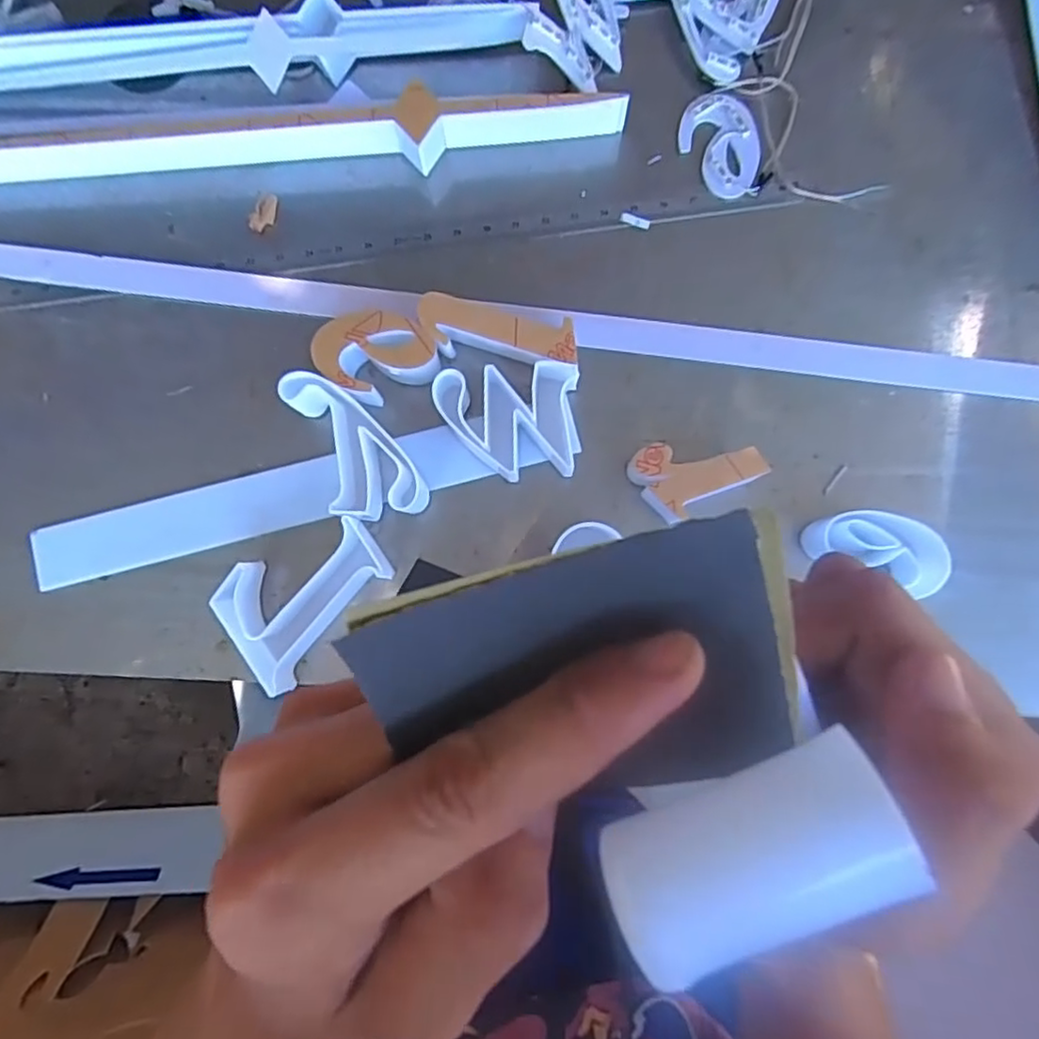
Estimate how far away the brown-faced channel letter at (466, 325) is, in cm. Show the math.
Endpoints: (315, 369), (567, 318)
Real size ≈ 20.7 cm
Size in the image = √((567 - 315)² + (369 - 318)²) = 257 px
Focal length ≈ 650 px
Depth = focal length · real size / size in the image = 650 · 20.7 / 257 = 52.4 cm
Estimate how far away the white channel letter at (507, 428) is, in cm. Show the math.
Endpoints: (431, 387), (575, 387)
Real size ≈ 11.4 cm
Size in the image = 575 - 431 = 144 px
Depth = focal length · real size / size in the image = 650 · 11.4 / 144 = 51.5 cm
